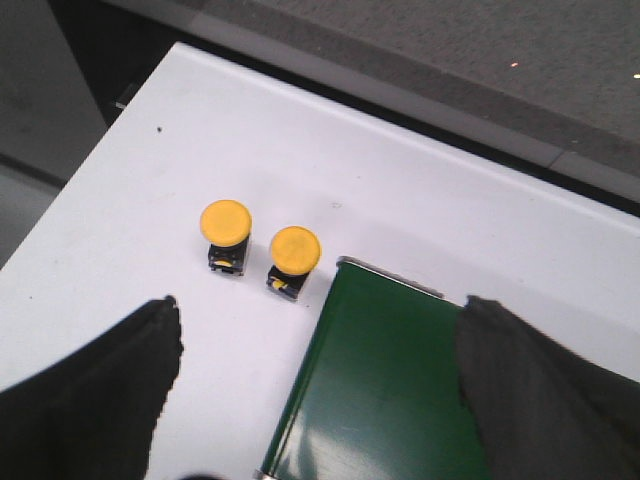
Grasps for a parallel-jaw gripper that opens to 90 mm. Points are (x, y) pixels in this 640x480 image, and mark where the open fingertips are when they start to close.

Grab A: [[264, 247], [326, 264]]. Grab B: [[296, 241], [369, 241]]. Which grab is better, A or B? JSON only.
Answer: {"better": "A", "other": "finger_hits_object"}

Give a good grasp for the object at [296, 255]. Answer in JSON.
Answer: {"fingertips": [[255, 258], [331, 269]]}

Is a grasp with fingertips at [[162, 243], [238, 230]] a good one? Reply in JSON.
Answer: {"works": false, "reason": "finger_hits_object"}

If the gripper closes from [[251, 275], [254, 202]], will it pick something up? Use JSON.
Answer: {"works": false, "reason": "blocked"}

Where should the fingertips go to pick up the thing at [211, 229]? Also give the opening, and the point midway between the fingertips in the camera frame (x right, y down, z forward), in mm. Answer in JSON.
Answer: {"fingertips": [[190, 243], [264, 231]], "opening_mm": 59, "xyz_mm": [-74, 16, 389]}

